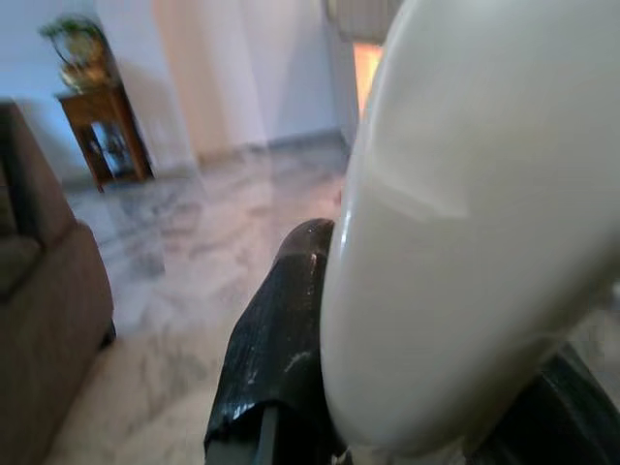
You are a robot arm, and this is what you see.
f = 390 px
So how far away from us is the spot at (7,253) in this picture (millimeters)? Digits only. 891
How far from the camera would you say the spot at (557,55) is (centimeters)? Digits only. 5
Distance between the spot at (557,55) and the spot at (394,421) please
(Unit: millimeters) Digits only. 59
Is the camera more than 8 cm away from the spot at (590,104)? No.
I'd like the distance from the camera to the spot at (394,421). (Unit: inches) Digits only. 3
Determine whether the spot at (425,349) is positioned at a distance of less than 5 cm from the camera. No.
